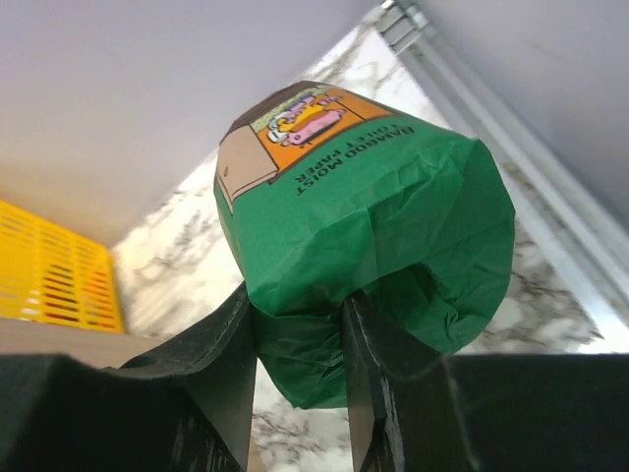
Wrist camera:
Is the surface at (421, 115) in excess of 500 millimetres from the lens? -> Nope
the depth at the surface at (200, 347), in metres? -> 0.084
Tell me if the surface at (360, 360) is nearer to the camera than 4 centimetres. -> Nope
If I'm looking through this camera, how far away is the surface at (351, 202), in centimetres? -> 11.0
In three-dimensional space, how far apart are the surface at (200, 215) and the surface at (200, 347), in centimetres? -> 45.4
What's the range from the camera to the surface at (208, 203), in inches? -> 20.3
